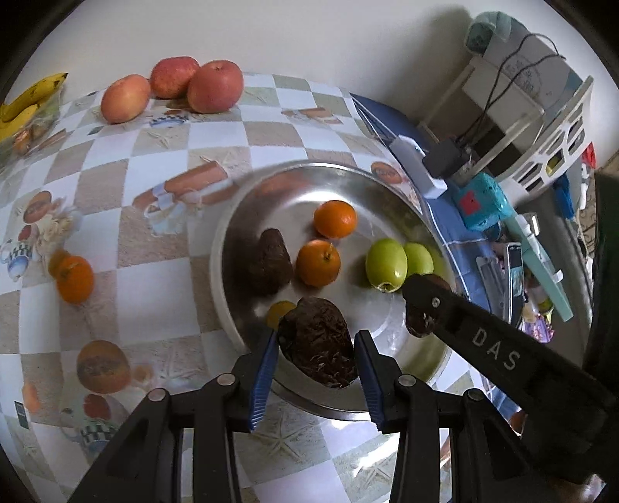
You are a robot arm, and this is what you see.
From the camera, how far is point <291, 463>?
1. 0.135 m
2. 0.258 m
1
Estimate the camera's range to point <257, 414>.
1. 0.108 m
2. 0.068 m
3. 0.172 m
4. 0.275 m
2
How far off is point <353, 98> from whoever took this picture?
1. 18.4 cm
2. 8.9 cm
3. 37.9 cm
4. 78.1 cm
3
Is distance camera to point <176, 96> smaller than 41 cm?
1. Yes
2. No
1
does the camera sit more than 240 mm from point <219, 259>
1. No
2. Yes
1
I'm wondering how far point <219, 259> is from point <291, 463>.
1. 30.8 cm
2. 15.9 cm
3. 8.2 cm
2
